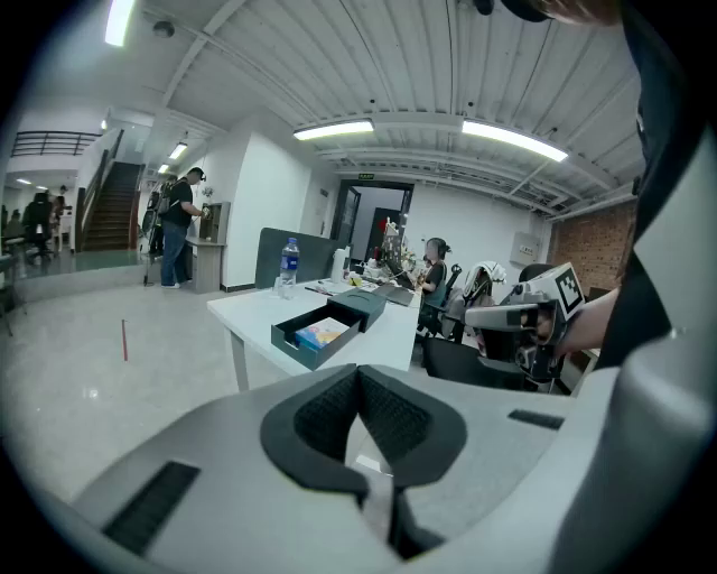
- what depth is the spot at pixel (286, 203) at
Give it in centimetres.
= 276.2
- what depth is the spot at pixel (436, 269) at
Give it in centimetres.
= 161.9
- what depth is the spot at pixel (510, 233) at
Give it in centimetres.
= 289.0
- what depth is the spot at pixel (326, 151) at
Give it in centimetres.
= 281.8
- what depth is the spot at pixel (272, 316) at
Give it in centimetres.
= 46.7
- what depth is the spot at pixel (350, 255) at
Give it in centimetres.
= 125.1
